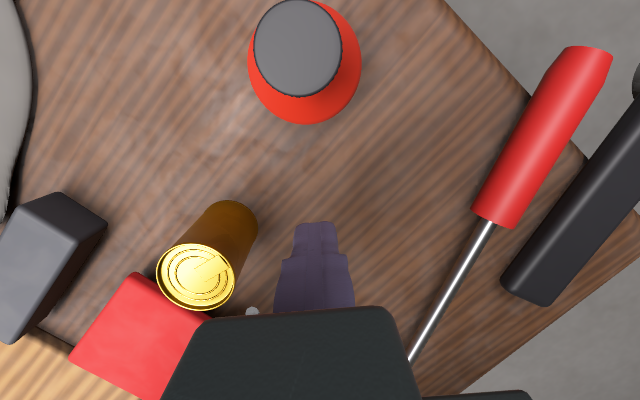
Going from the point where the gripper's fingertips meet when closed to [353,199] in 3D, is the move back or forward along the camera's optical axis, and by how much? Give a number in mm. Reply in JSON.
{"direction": "forward", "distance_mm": 157}

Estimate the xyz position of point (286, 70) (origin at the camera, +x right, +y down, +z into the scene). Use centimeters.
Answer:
(-1.3, -4.9, 11.7)

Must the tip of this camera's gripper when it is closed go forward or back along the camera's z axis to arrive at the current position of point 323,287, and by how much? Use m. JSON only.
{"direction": "back", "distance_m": 0.061}

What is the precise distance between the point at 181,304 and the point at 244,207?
112 mm

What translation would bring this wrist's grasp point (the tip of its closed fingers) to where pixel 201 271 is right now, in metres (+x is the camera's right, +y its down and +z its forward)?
(-0.090, 0.036, 0.072)

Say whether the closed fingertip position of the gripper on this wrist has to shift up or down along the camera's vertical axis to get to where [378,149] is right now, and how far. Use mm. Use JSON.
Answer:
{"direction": "up", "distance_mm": 70}

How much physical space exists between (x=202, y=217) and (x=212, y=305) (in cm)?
8.1

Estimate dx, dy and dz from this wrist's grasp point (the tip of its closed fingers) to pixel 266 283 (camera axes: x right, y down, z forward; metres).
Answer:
(-0.060, 0.078, 0.190)

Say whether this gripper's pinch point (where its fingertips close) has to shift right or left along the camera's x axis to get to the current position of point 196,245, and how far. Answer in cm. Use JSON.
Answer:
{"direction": "left", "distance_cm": 9.2}

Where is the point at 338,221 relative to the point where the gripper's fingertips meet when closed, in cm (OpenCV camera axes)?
(2.2, 0.4, 16.5)

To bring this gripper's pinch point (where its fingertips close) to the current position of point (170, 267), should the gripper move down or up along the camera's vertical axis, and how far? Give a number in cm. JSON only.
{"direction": "down", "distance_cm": 3.3}

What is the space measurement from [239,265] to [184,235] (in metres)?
0.051

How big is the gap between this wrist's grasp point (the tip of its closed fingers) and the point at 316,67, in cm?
8.7

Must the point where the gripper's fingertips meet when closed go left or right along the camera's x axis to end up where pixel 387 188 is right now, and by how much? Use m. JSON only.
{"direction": "right", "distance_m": 0.073}

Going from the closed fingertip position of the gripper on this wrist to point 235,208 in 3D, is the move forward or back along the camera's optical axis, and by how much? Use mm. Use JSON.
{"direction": "forward", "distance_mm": 142}

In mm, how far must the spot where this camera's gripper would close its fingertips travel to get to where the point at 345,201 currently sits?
162

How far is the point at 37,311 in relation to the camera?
31.8cm

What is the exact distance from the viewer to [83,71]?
11.09 inches

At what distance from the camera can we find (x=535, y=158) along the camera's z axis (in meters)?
0.269

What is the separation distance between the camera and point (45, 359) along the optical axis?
368 millimetres
